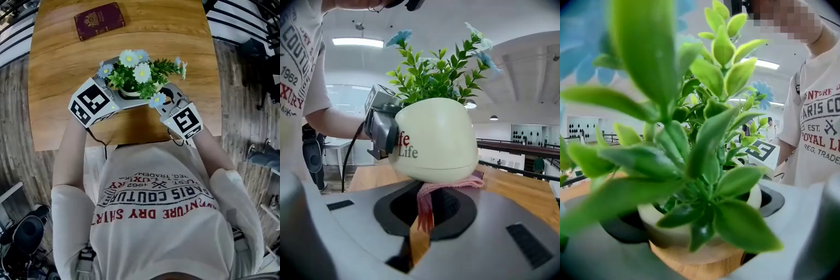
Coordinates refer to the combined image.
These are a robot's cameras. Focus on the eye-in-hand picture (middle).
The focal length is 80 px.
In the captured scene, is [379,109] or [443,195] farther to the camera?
[379,109]

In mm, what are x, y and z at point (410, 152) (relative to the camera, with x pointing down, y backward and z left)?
(15, -99, 12)

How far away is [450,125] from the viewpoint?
87mm

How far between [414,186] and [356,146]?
2859 mm

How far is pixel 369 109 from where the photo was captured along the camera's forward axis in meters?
0.132

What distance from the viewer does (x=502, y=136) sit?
12.156 ft

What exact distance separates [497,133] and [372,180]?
6.260 meters

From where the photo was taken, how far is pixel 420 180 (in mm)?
97

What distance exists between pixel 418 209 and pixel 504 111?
6.150m

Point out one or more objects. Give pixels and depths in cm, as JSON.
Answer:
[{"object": "pink cloth", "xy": [426, 198], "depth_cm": 9.0}, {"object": "pot", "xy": [437, 139], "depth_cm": 8.6}]

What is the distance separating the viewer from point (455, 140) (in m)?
0.086

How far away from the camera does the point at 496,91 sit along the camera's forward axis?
2.655 metres

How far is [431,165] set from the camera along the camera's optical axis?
0.282ft

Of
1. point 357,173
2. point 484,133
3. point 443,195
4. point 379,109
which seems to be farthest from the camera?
point 484,133

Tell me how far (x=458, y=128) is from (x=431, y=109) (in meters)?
0.039

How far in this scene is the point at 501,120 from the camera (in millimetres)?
3593

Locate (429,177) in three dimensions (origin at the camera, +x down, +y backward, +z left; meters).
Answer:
(0.041, -0.088, -0.010)

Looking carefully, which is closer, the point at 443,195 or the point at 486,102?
the point at 443,195
